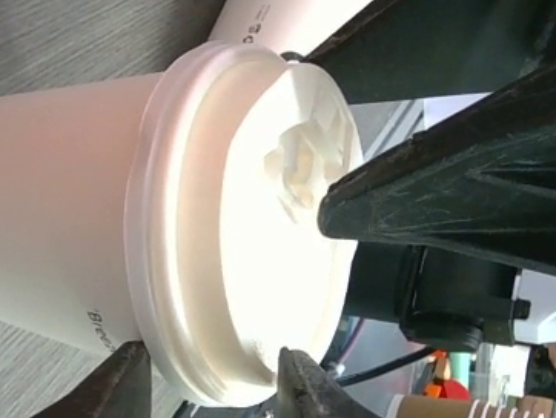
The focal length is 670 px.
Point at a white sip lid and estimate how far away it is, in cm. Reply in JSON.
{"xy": [238, 274], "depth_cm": 13.7}
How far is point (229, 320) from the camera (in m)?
0.137
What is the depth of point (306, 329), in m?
0.168
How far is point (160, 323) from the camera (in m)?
0.135
